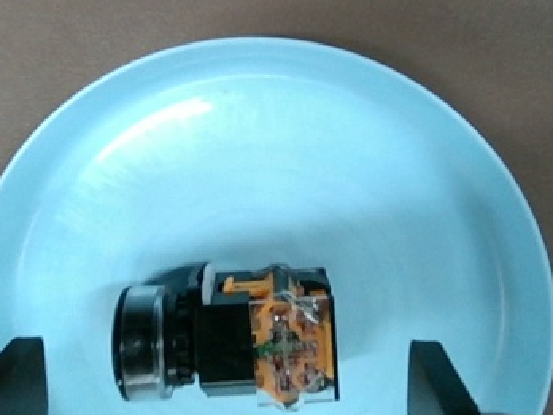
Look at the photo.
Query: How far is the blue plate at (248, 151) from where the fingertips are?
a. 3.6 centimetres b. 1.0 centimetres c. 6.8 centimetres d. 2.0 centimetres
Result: c
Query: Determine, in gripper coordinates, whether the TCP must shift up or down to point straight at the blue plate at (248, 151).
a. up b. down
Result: a
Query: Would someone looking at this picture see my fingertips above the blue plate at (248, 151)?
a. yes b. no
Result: b
